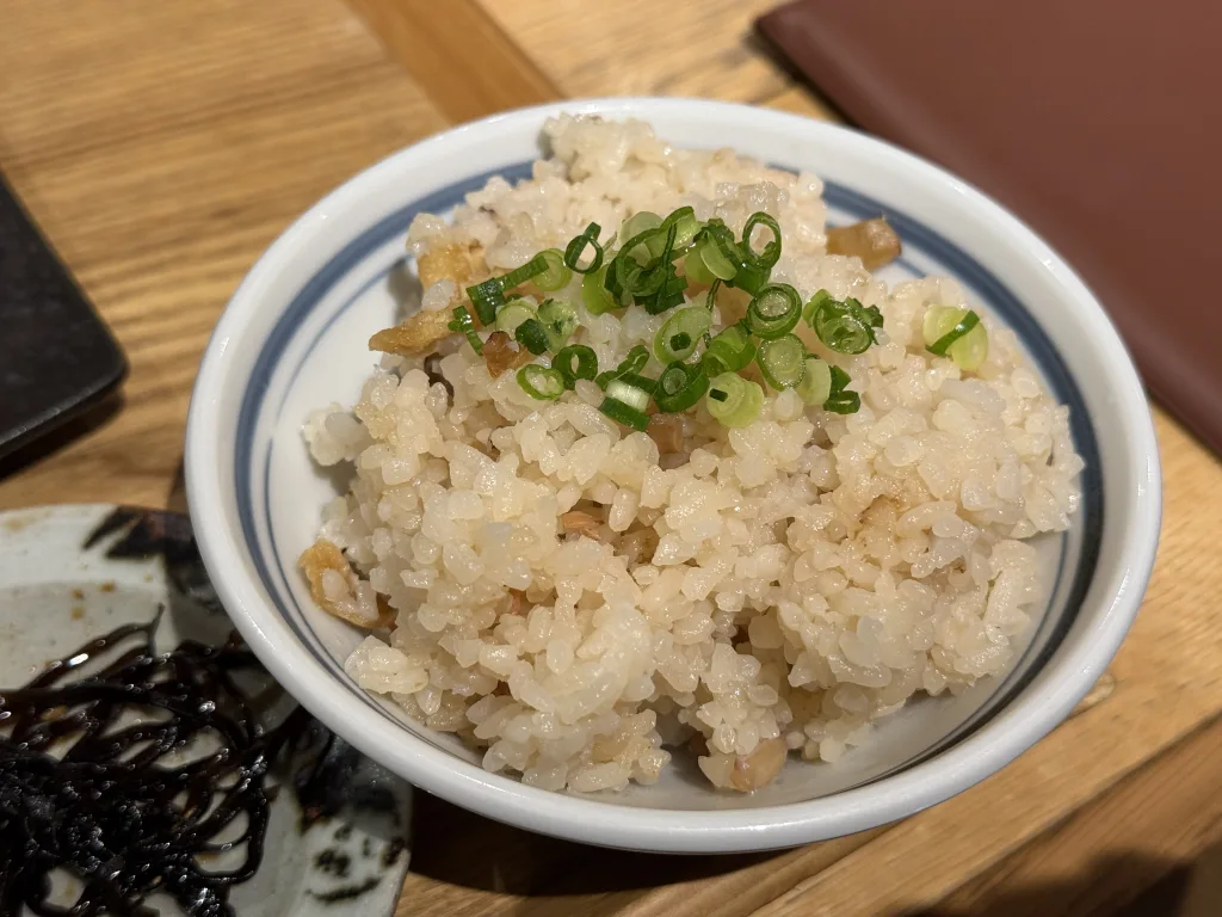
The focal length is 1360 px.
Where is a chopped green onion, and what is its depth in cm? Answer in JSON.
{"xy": [844, 322], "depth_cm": 17.4}
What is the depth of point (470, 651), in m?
0.158
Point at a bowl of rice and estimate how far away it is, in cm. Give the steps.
Pixel: (670, 473)
Edges: (193, 429), (1154, 524)
Span in the image = √((1154 − 193)² + (524 − 429)²) = 966 px
Actual span ≈ 12.2 cm
Distance from the camera = focal length × actual span ÷ span in the image = 1360 × 12.2 ÷ 966 = 17.2 cm
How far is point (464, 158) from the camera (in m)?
0.200
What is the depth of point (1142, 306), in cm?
24.5
